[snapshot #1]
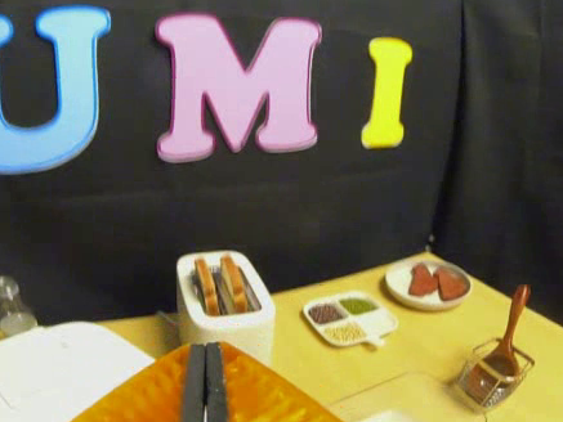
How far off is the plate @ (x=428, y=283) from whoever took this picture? 90.6 centimeters
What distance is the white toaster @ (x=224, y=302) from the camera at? 59.0 centimeters
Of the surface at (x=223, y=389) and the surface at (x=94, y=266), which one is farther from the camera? the surface at (x=94, y=266)
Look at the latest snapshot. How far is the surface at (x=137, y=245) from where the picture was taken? 76.2 centimeters
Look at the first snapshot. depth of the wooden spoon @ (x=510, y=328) 51.3 centimeters
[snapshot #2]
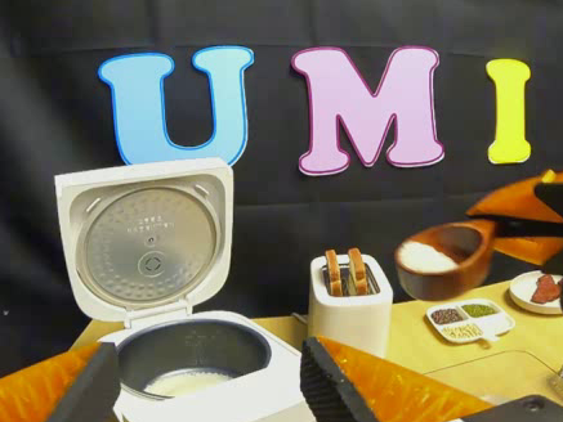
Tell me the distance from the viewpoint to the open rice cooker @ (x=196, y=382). 56.6 centimeters
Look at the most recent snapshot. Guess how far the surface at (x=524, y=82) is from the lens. 88.8 centimeters
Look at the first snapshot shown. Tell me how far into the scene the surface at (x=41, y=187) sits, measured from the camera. 62.8 centimeters
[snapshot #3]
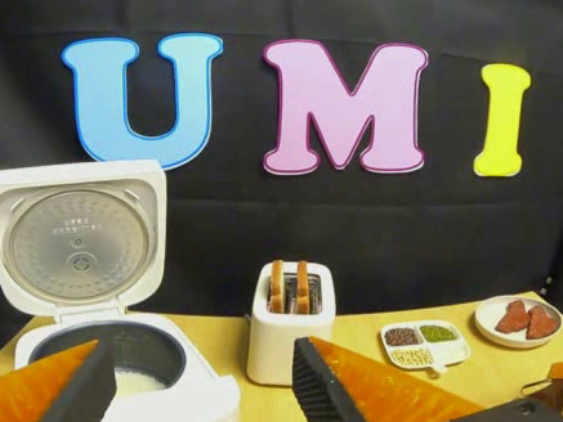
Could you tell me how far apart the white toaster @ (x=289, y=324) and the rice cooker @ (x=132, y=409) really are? 28.0 centimeters
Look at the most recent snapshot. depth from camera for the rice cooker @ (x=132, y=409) 34.1 centimeters
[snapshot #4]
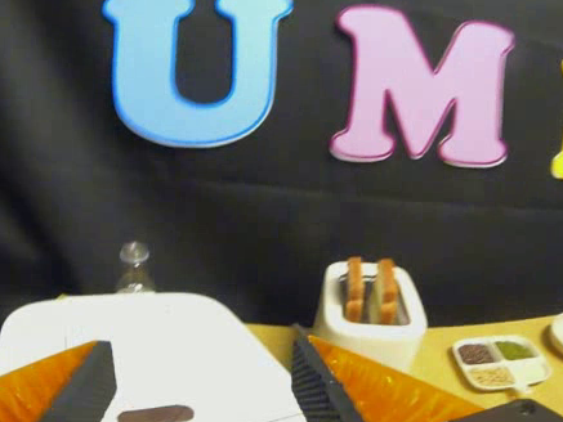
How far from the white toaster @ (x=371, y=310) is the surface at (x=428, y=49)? 50.2 centimeters
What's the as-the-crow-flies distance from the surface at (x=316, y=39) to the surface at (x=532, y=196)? 55.1 centimeters
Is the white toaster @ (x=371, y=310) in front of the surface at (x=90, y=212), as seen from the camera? yes
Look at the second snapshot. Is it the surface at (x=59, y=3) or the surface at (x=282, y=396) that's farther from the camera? the surface at (x=59, y=3)
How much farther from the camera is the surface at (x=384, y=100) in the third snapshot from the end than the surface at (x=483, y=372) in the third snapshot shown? 22.3 centimeters
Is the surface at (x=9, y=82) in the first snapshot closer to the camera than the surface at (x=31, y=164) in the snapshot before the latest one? yes
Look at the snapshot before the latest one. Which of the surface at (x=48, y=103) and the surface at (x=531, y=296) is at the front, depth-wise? the surface at (x=48, y=103)
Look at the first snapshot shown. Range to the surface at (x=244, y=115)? 77.1 centimeters
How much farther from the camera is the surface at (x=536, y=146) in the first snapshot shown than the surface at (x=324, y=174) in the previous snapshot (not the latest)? 20.3 centimeters
